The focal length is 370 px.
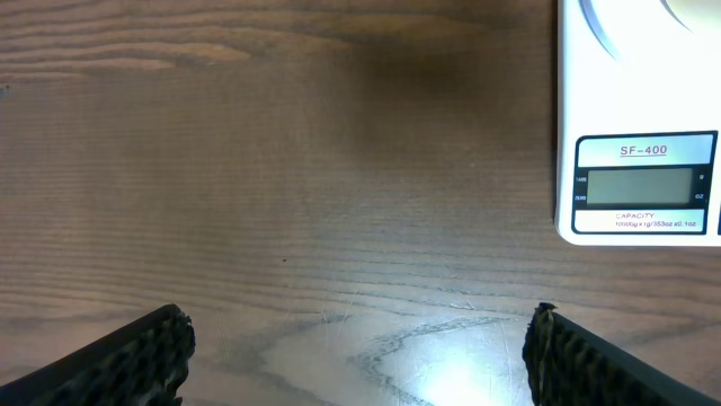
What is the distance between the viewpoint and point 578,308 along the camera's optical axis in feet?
0.732

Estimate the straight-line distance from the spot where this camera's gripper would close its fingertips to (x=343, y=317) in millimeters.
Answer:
162

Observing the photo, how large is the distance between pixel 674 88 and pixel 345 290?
21.9cm

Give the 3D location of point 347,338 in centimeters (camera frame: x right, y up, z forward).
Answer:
(-1.1, -9.3, 25.1)

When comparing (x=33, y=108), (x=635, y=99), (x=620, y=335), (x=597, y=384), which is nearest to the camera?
(x=597, y=384)

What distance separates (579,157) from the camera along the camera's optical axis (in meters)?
0.200

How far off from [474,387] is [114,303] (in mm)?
274

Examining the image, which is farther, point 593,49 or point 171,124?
point 171,124

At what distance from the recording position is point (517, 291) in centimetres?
22.9

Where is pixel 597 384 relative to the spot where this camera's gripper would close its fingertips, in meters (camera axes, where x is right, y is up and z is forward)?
(0.048, -0.003, -0.022)

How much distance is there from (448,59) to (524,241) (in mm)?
124

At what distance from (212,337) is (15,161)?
0.218 m

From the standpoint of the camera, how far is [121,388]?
0.245 ft

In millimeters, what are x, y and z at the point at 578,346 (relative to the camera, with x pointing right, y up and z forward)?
(47, -31, 79)

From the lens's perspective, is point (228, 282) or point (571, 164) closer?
point (571, 164)

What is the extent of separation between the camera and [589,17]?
0.190 m

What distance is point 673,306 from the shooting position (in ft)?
0.702

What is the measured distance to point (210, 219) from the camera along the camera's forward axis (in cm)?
26.5

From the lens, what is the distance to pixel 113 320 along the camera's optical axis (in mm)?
284

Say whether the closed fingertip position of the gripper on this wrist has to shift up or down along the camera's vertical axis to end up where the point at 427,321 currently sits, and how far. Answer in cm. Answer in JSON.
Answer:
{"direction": "down", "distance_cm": 4.4}

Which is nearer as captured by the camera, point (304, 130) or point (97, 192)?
point (304, 130)

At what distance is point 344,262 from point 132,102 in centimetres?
19.9

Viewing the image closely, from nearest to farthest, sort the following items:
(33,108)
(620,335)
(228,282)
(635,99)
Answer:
(635,99)
(620,335)
(228,282)
(33,108)

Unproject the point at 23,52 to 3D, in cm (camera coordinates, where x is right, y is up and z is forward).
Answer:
(-27.0, 12.0, 28.8)

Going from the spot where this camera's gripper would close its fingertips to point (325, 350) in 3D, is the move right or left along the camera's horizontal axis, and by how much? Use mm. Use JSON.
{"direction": "left", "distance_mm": 26}

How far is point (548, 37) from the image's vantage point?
0.219 m

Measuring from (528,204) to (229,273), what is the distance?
0.209m
